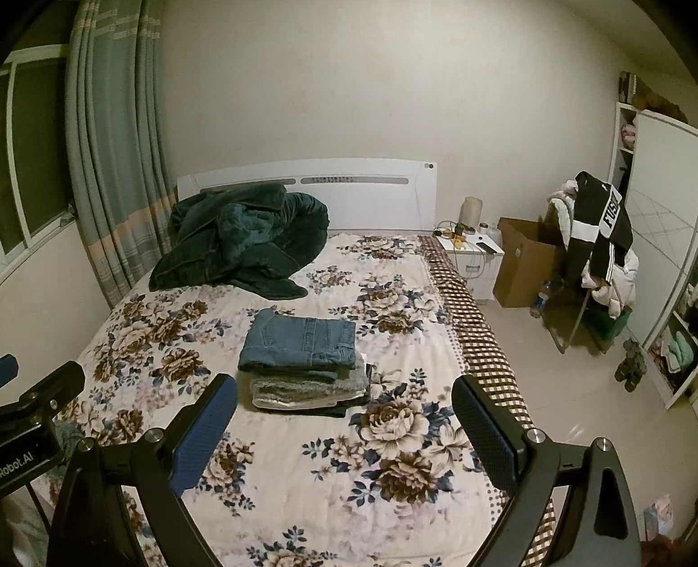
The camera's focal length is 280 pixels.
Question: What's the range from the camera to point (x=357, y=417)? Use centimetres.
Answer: 67 cm

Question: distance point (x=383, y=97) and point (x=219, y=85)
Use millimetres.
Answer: 1059 mm

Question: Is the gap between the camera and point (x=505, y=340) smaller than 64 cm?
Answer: No

